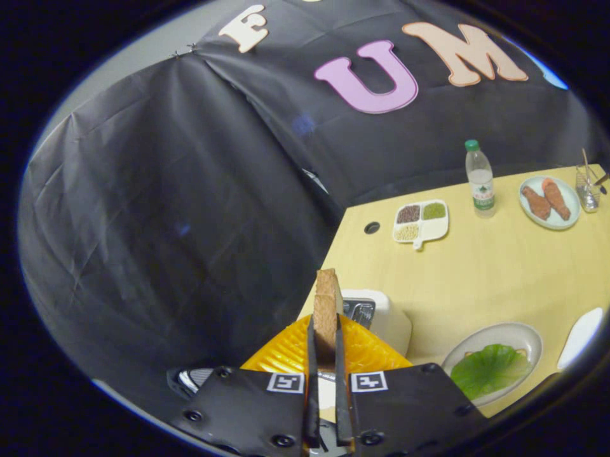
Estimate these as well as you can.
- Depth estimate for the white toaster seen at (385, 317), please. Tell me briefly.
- 236 mm, roughly.
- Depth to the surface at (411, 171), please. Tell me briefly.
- Estimated at 717 mm.
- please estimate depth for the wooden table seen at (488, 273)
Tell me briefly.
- 297 mm from the camera.
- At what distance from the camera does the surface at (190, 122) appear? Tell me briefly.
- Around 613 mm.
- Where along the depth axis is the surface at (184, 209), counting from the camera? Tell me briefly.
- Looks like 646 mm.
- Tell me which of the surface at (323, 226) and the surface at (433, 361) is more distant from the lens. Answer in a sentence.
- The surface at (323, 226) is the more distant one.
